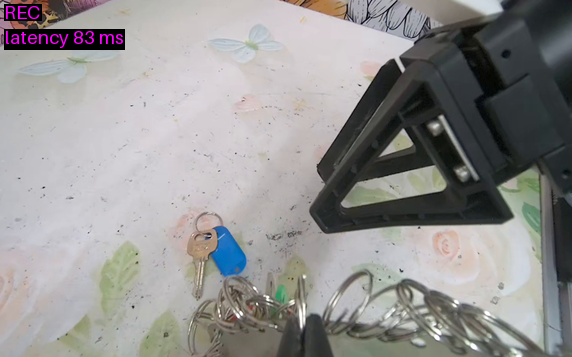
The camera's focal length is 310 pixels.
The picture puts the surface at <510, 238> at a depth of 0.29 m.
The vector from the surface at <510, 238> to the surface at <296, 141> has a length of 0.23 m.
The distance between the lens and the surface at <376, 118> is 0.13 m.
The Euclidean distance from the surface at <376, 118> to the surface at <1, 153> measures 0.39 m.
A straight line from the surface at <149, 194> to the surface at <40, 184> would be 0.10 m long.
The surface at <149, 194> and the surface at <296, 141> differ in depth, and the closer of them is the surface at <149, 194>.
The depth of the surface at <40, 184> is 0.31 m.
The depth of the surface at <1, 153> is 0.34 m.
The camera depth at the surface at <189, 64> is 0.45 m.
